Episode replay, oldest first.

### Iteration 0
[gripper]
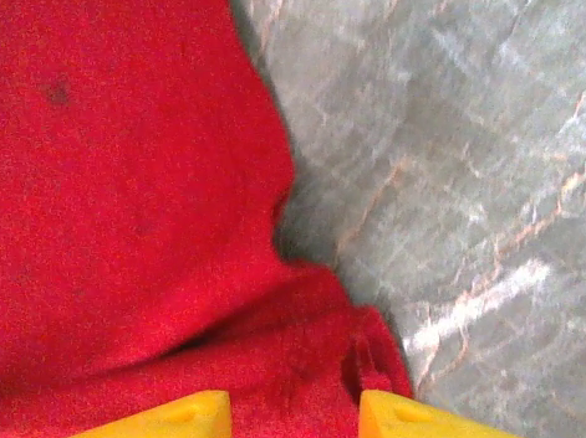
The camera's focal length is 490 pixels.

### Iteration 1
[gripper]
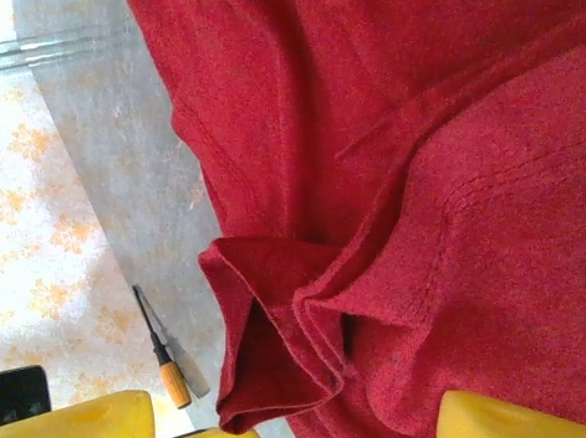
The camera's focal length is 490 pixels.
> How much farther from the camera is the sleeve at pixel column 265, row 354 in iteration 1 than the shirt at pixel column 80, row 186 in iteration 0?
5.7 cm
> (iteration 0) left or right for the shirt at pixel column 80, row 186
left
